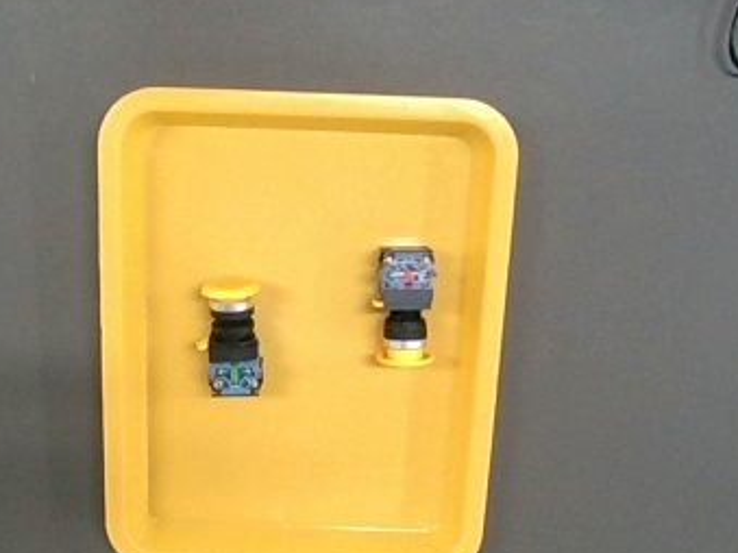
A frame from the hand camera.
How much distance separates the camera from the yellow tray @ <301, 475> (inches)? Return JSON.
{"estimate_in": 23.8}
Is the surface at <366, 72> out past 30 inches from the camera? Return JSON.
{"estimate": false}
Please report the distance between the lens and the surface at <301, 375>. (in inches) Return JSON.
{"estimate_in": 23.2}
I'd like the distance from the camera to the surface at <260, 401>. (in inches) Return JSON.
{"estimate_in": 23.3}
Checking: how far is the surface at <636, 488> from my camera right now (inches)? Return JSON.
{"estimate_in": 24.7}
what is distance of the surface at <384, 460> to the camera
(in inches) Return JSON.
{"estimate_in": 23.9}
